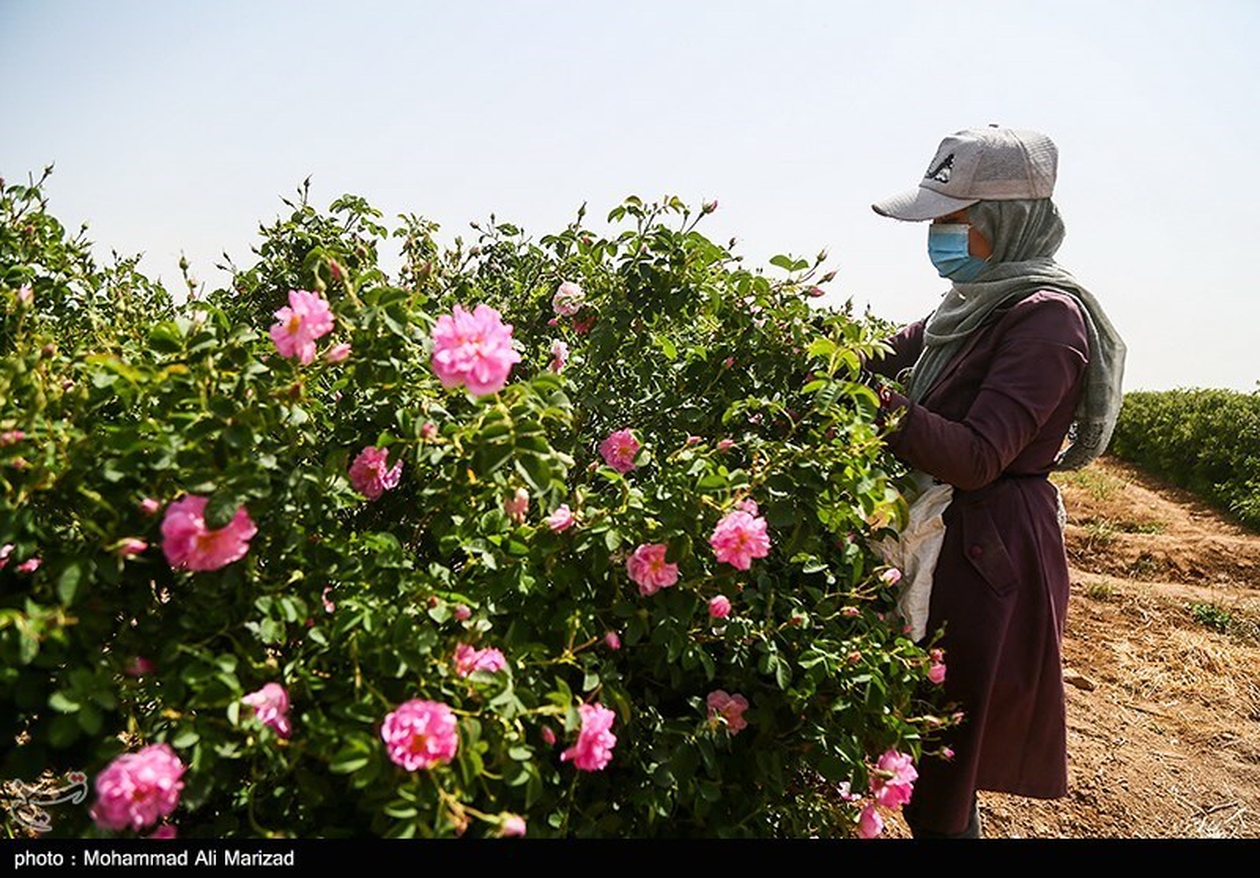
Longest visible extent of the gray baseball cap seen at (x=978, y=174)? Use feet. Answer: 1.0 feet
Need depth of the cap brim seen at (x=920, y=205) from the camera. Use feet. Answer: 6.0 feet
